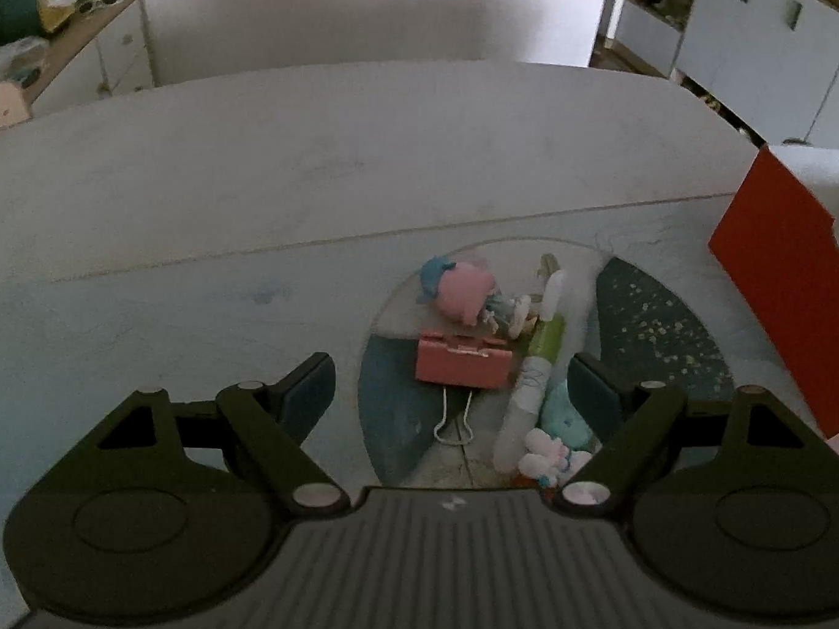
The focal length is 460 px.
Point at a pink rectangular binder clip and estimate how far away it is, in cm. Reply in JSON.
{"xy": [462, 362], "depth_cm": 23.2}
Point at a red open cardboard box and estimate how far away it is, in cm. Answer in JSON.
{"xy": [805, 296], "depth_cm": 25.3}
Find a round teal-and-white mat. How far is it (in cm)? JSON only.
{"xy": [659, 325], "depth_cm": 28.9}
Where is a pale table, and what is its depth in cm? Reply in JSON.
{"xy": [334, 184], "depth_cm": 35.3}
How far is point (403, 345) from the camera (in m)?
0.260
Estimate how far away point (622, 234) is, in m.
0.350
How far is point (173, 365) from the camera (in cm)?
22.7
